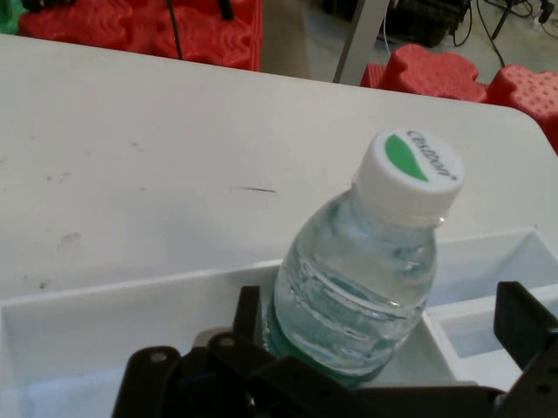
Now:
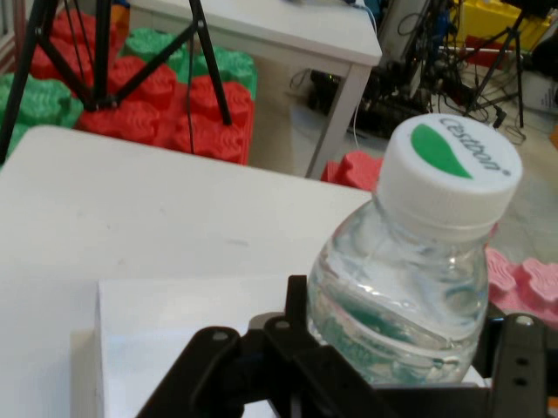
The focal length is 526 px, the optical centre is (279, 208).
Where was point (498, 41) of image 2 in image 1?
out of view
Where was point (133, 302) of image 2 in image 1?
[73, 322]
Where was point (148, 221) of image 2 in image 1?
[114, 164]
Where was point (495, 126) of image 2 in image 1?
[541, 22]
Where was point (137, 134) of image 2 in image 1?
[101, 38]
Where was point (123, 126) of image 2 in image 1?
[81, 28]
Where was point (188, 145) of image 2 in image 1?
[175, 50]
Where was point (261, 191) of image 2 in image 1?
[286, 106]
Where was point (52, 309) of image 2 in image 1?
out of view
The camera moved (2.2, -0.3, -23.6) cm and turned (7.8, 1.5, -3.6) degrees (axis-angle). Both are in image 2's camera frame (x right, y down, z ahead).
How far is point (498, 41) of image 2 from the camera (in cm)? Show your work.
Same point in image 1: out of view, so can't triangulate
Estimated depth ≈ 279.5 cm
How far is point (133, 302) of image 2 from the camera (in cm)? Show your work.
Same point in image 1: (73, 322)
Lens distortion: small
Corrected for the turn = (73, 322) rotated by (-7.8, -1.5, 3.6) degrees = (39, 387)
Shift in x = 39 - 133 = -94 px
Pixels from centre = 39 - 279 = -240 px
Depth = (focal length · move right - pixels from centre · move ahead) / shift = (526 · 2.2 - (-240) · (-23.6)) / (-94) = (1157.2 - 5664) / (-94) = -4506.8 / (-94) = 47.9 cm
